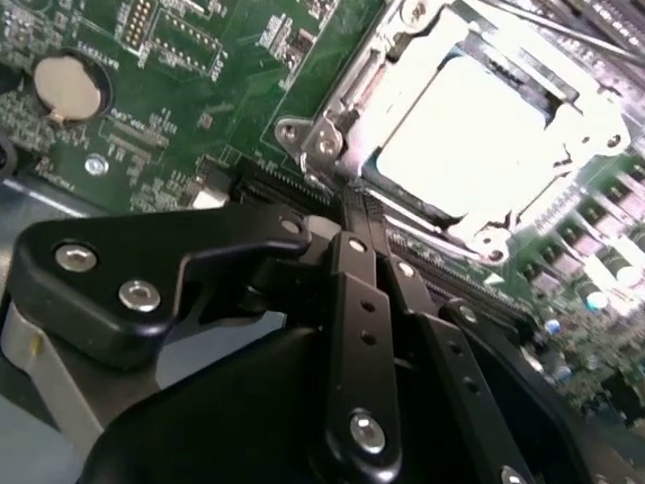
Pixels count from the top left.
depth reading for the green motherboard seen at x=217, y=46: 0.136 meters
the cpu seen at x=487, y=137 z-depth: 0.142 meters
the point at x=62, y=176 compared to the round coin battery seen at x=66, y=84, nearer: the round coin battery seen at x=66, y=84
the metal-framed socket seen at x=330, y=137 depth value: 0.144 meters
nearest to cam (the point at x=347, y=267|the point at x=514, y=478): the point at x=514, y=478
camera-to-point at x=301, y=87 distance: 0.142 meters
the point at x=155, y=77 or the point at x=606, y=347 farther away: the point at x=606, y=347
range to the point at x=430, y=290: 0.186 meters
